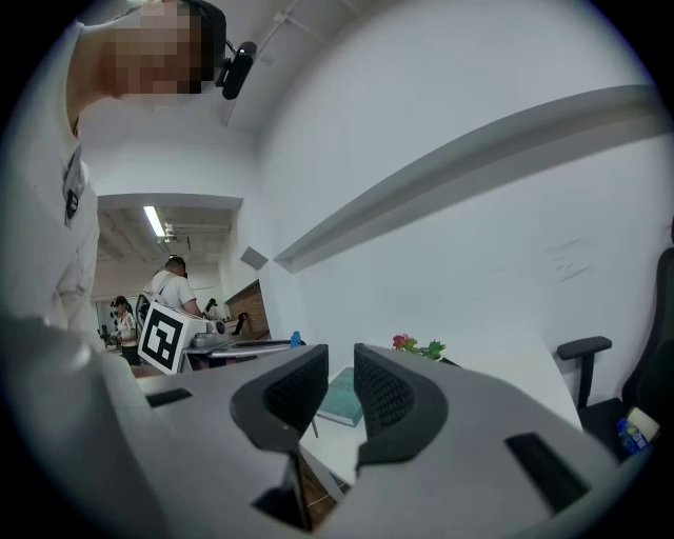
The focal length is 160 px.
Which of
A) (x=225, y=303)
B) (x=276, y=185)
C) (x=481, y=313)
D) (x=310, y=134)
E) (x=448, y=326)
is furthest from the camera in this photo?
(x=225, y=303)

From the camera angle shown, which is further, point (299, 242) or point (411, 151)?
point (299, 242)

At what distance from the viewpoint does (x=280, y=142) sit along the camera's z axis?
107.2 centimetres

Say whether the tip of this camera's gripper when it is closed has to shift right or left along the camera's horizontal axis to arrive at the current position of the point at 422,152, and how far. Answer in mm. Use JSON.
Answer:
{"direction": "right", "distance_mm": 280}

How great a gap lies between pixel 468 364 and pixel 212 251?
16.829 ft

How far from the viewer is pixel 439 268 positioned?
55.9 cm

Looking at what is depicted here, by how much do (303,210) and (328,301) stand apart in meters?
0.587

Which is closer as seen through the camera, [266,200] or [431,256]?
[431,256]

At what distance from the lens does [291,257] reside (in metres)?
1.272

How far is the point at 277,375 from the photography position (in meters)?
0.067

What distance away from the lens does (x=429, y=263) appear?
0.587 meters

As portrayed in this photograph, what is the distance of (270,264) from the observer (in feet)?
3.933

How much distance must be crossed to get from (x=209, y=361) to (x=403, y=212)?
73.9 centimetres

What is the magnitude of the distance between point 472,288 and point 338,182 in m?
0.702

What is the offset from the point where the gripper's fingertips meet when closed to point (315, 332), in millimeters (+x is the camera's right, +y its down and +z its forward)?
(-169, 440, 1045)

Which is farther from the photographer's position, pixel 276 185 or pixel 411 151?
pixel 276 185

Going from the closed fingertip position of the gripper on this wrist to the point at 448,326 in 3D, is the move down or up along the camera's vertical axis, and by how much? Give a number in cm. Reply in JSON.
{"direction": "down", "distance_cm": 18.7}

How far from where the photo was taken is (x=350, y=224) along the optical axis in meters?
0.839

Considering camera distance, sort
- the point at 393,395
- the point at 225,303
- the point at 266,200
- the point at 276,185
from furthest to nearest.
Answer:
the point at 225,303 → the point at 266,200 → the point at 276,185 → the point at 393,395

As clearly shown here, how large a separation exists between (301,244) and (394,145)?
77.1 cm

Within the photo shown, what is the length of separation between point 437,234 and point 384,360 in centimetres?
61.5

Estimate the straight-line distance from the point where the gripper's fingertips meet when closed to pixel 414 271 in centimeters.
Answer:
61.8

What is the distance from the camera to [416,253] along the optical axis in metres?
0.618

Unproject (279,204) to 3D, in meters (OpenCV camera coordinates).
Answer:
(-0.430, -0.457, 1.079)

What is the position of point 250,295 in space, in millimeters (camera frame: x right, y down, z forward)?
(-1451, 460, 2400)

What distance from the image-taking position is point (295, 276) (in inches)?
49.91

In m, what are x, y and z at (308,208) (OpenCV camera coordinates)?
(-0.169, -0.324, 0.846)
